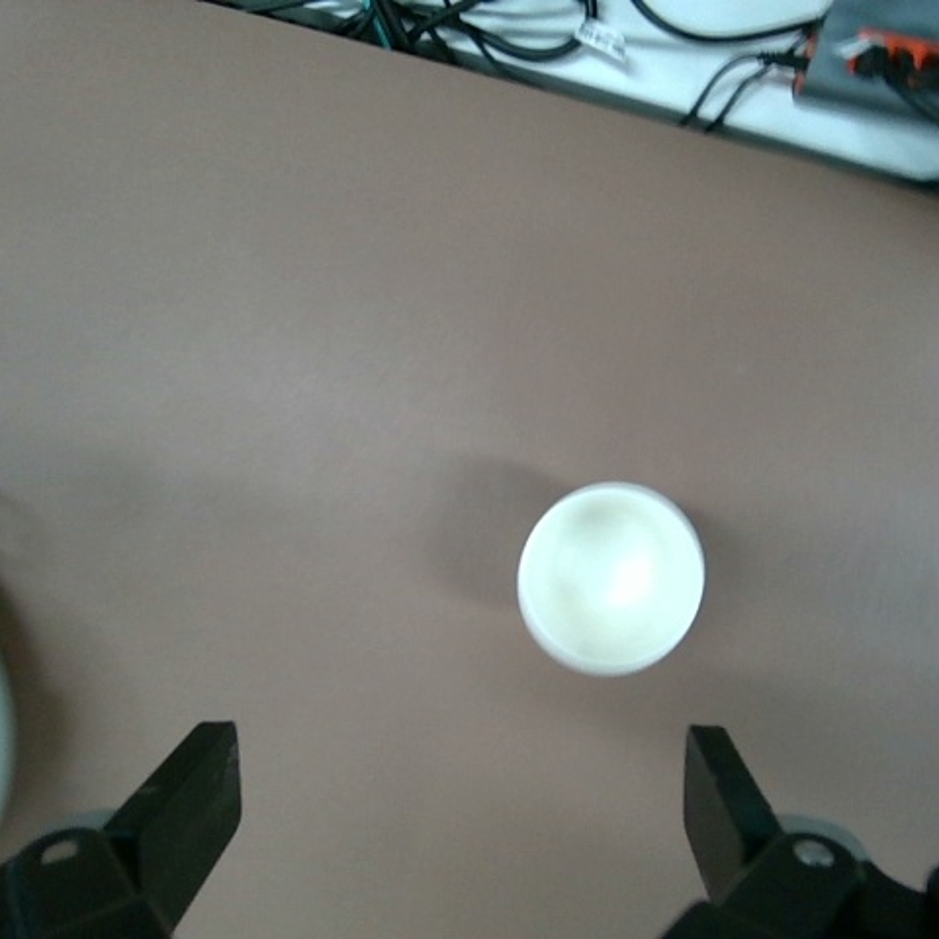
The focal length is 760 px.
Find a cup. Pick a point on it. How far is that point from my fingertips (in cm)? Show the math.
Where the fingertips would meet: at (461, 764), depth ≈ 16.4 cm
Cup: at (611, 580), depth ≈ 35.4 cm
Forward = object depth - fingertip depth = 35.4 - 16.4 = 19.0 cm
Right of the fingertips ≈ 5.8 cm
Down from the fingertips ≈ -1.5 cm
Total distance = sqrt(forward^2 + right^2 + down^2) = sqrt(19.0^2 + 5.8^2 + (-1.5)^2) = 19.9 cm
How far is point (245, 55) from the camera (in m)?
0.404
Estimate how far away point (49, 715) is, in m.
0.408
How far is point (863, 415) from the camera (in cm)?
39.2
